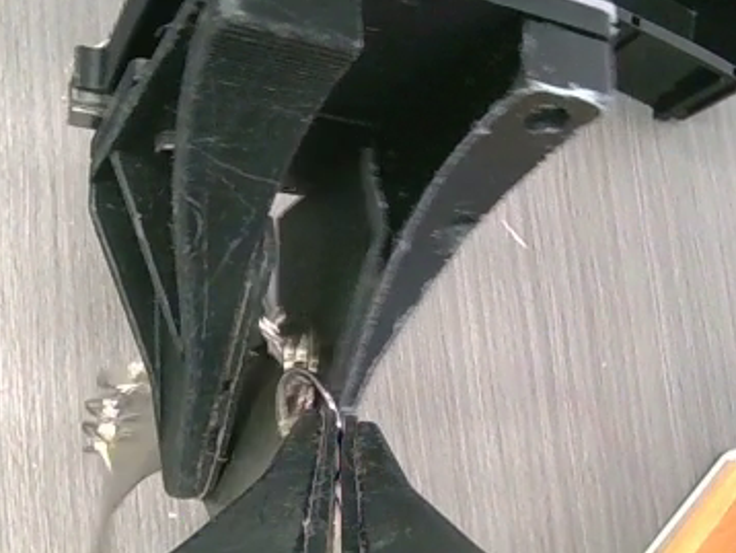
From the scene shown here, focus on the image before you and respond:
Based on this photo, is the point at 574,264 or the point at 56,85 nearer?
the point at 56,85

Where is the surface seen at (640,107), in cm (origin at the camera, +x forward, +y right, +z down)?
(62.9, 20.8, -12.8)

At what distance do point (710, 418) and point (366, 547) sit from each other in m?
0.577

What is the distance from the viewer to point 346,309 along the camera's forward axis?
0.171m

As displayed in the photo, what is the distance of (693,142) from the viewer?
64.3cm

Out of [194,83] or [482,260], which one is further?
[482,260]

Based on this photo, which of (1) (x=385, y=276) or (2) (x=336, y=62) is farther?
(1) (x=385, y=276)

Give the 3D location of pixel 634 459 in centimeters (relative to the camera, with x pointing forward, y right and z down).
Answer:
(56.2, 18.7, 12.9)

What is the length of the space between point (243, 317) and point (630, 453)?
1.540 feet

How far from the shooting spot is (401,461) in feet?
1.617

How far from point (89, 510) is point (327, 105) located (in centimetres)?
33.2

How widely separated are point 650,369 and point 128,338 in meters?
0.367

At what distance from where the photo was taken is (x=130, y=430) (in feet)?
1.421

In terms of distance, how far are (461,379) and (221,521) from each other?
440mm

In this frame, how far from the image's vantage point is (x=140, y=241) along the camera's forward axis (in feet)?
0.575

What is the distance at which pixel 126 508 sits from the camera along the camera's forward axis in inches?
16.79

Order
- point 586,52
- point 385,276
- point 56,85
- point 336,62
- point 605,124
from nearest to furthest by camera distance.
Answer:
point 336,62 → point 586,52 → point 385,276 → point 56,85 → point 605,124

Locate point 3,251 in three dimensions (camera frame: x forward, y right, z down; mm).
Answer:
(430, -196, -13)

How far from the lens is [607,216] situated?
59.6 centimetres

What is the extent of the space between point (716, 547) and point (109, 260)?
20.38 inches

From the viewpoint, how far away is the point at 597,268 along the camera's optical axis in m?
0.582

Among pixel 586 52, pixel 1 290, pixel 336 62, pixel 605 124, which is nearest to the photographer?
pixel 336 62

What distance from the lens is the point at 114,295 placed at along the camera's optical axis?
17.61 inches
